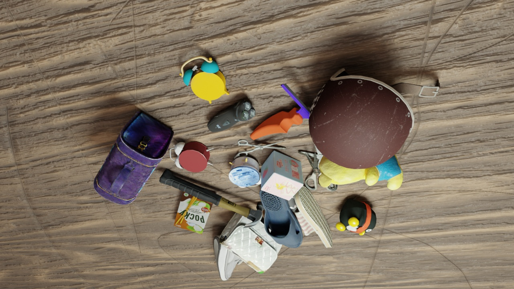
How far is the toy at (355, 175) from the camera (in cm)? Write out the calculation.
Edge pixels: (320, 174), (403, 174)
Real span parallel to the image plane ≈ 21.4 cm
Span in the image = 403 - 320 = 83 px
Focal length ≈ 370 px
Distance = focal length · real span / span in the image = 370 · 21.4 / 83 = 95.4 cm
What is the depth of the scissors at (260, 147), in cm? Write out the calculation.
Edge pixels: (234, 156), (286, 147)
Real span parallel to the image plane ≈ 14.7 cm
Span in the image = √((286 - 234)² + (156 - 147)²) = 53 px
Distance = focal length · real span / span in the image = 370 · 14.7 / 53 = 102.6 cm
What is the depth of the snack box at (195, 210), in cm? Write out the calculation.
Edge pixels: (197, 198), (186, 230)
Real span parallel to the image plane ≈ 11.1 cm
Span in the image = √((197 - 186)² + (230 - 198)²) = 34 px
Distance = focal length · real span / span in the image = 370 · 11.1 / 34 = 120.8 cm
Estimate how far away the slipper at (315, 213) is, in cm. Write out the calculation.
Edge pixels: (298, 191), (332, 245)
Real span parallel to the image plane ≈ 19.5 cm
Span in the image = √((332 - 298)² + (245 - 191)²) = 64 px
Distance = focal length · real span / span in the image = 370 · 19.5 / 64 = 112.7 cm
